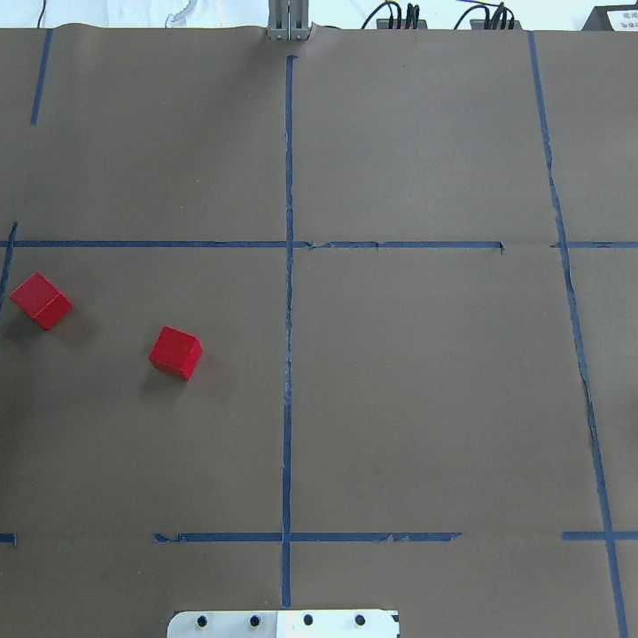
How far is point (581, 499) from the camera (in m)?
0.776
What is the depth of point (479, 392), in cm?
82.5
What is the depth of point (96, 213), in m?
0.914
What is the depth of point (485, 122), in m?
0.978
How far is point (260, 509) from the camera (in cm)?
76.6
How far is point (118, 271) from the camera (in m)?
0.884
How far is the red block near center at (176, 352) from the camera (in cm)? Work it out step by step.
Opposite edges: (154, 341), (197, 363)
True span ≈ 6.2 cm
Span in pixels = √((197 - 154)² + (363 - 341)²) = 48 px
Focal length ≈ 620 px
Distance from the camera = focal length × true span / span in pixels = 620 × 6.2 / 48 = 80.1 cm
